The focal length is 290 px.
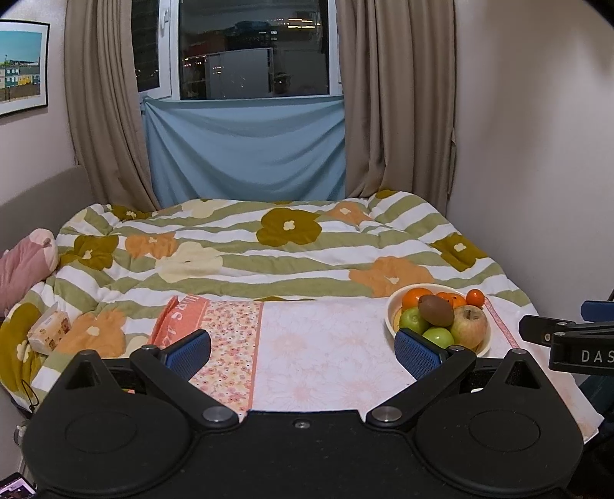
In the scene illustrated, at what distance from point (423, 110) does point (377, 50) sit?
411 millimetres

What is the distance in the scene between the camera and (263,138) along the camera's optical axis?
1478mm

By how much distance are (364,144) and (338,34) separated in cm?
59.8

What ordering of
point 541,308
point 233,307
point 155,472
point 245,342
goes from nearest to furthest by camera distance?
point 155,472
point 245,342
point 233,307
point 541,308

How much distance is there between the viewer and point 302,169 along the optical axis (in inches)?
62.52

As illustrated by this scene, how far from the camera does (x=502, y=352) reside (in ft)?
1.303

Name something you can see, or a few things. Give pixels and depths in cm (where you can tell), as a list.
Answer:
- dark window [253, 50]
- tissue pack [50, 332]
- pink plush pillow [23, 265]
- blue sheet [246, 150]: 150.0 cm

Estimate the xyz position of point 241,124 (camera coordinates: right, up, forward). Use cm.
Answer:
(-33.7, 79.3, 142.2)

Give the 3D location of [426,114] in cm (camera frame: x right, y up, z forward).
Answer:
(65.9, 81.2, 126.2)

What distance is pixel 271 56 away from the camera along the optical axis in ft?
4.158

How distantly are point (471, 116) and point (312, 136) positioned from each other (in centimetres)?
89.0

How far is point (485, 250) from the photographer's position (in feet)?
4.043

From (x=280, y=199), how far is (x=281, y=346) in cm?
132.6

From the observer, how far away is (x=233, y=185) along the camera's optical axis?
1590 mm

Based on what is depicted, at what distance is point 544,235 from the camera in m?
0.822

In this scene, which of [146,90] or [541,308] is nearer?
[541,308]

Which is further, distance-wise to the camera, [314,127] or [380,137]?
[314,127]

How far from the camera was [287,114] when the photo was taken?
1.416m
